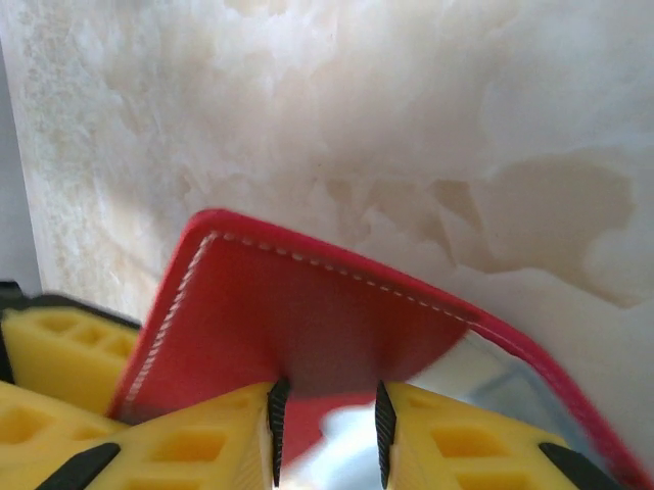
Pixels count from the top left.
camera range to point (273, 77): 13 centimetres
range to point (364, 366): 9 centimetres
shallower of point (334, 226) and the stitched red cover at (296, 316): the stitched red cover at (296, 316)
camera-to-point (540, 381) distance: 9 centimetres
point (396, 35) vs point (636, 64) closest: point (636, 64)
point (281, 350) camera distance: 9 centimetres
